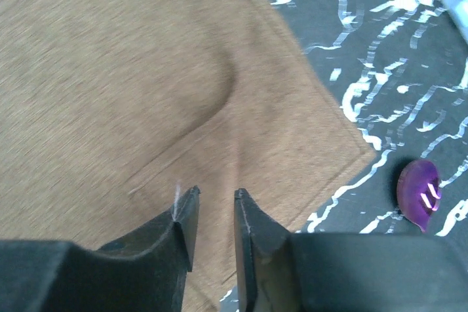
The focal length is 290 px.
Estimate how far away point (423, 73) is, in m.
0.227
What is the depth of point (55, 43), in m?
0.187
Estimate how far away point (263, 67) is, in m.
0.209
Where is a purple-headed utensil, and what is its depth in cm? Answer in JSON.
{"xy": [419, 190], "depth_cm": 22.7}
